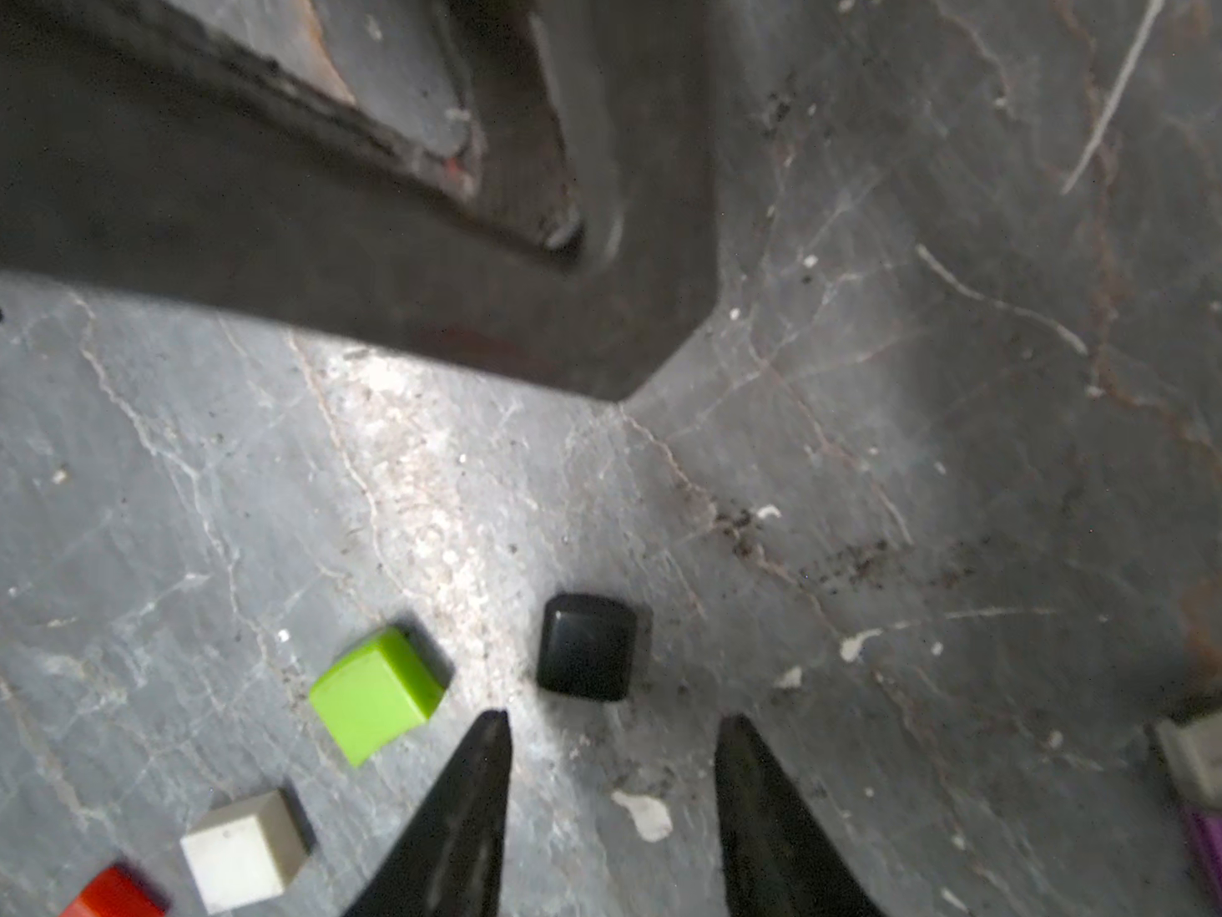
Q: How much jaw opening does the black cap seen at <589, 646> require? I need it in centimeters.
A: 1.7 centimeters
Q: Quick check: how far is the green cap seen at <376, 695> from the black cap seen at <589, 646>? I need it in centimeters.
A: 4.0 centimeters
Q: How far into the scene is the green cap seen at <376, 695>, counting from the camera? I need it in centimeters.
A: 10.3 centimeters
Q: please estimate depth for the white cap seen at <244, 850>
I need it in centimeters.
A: 11.0 centimeters
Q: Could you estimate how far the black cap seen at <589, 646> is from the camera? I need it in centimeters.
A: 10.1 centimeters
